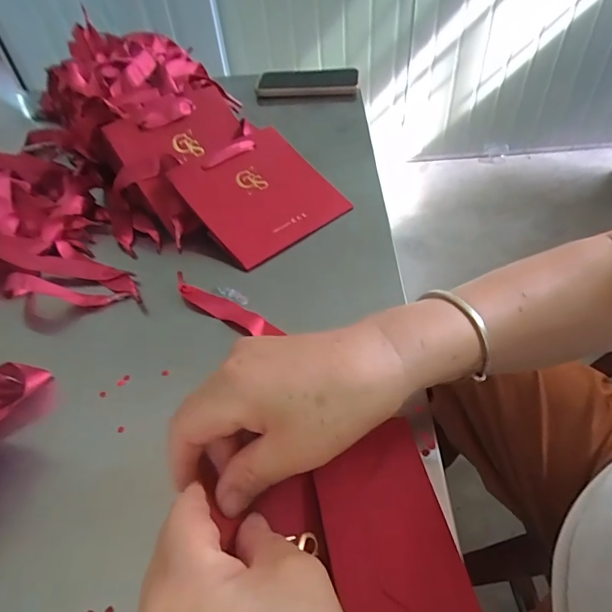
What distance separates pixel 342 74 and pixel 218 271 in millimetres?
502

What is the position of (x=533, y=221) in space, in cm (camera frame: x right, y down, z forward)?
(93.7, -34.8, 175.4)

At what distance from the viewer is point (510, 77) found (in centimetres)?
189.1

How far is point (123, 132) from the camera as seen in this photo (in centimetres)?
43.6

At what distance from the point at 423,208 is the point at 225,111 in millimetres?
1442

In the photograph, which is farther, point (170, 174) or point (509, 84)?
point (509, 84)

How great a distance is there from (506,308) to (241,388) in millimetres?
157

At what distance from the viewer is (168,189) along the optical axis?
433 millimetres

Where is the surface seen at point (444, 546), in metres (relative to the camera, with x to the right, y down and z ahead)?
(0.076, 0.132, 0.234)

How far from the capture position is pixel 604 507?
318 mm

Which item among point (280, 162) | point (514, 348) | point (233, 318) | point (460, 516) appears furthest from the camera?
point (460, 516)

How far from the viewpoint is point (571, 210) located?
177.4 centimetres

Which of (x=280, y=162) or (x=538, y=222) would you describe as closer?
(x=280, y=162)

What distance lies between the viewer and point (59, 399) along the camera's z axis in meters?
0.32

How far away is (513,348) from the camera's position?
9.49 inches

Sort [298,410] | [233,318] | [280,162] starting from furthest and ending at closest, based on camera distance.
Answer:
[280,162], [233,318], [298,410]

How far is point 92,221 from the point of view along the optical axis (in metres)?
0.45

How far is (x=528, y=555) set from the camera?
1.706 feet

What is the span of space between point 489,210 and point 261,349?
1.84 m

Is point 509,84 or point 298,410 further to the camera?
point 509,84

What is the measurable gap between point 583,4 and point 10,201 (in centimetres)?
220.4

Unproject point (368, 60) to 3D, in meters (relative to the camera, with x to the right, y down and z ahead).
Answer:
(0.320, -1.253, 2.173)

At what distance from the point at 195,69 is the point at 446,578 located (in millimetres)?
590
